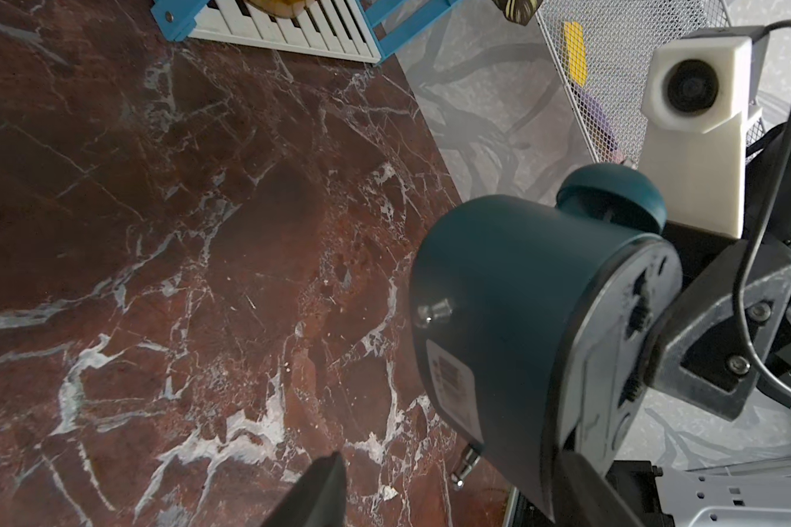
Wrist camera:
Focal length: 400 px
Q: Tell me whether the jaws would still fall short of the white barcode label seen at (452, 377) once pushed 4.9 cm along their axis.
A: No.
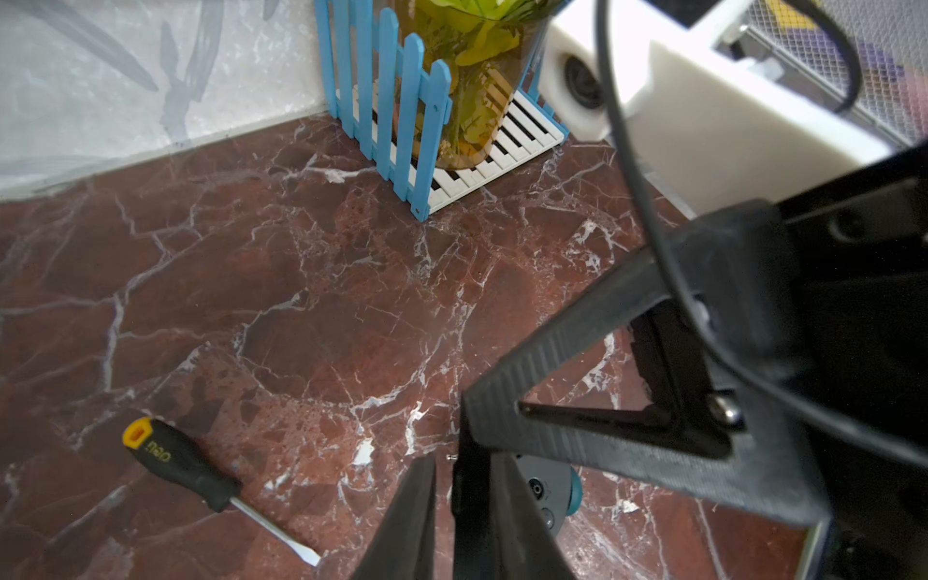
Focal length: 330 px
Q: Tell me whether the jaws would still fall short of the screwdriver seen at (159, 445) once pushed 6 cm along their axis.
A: Yes.
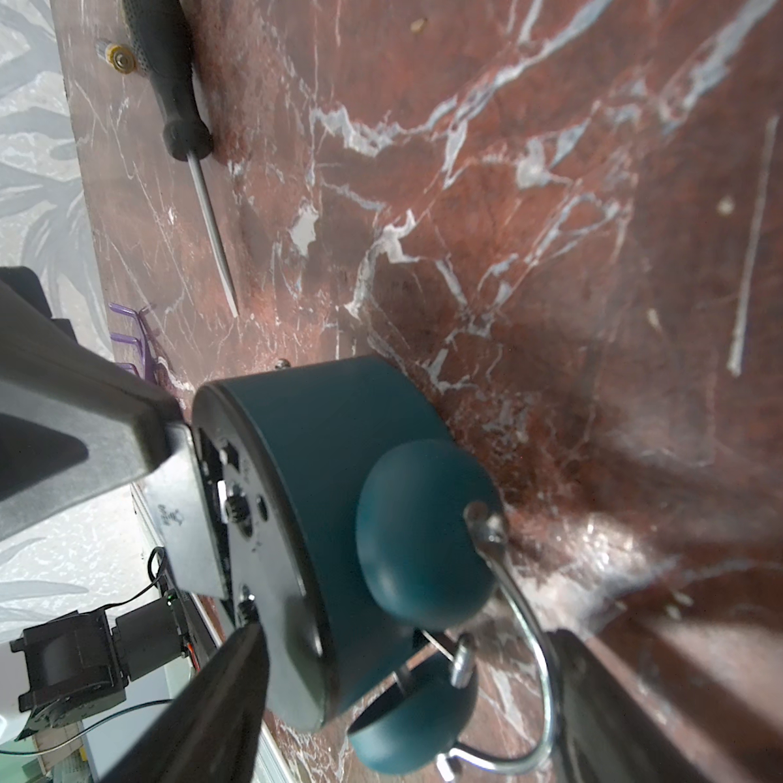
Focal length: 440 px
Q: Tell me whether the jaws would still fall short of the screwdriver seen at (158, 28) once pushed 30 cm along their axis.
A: No.
